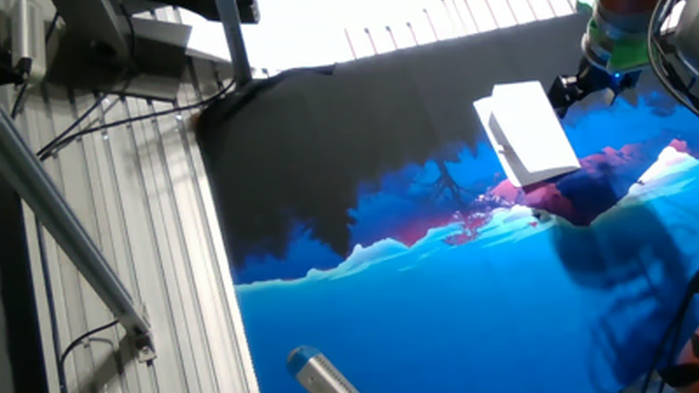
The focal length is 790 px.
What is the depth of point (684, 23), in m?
0.892
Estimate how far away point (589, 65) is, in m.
1.206
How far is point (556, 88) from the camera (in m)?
1.259
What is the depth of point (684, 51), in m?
0.905
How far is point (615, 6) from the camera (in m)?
1.055
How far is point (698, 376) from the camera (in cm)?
96.1
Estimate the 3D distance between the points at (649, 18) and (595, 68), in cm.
15.6
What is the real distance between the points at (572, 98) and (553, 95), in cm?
3.1
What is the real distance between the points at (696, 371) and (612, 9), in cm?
48.3
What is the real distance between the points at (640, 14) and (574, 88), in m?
0.242
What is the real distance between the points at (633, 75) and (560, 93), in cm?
12.9
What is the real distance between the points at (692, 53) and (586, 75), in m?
0.346
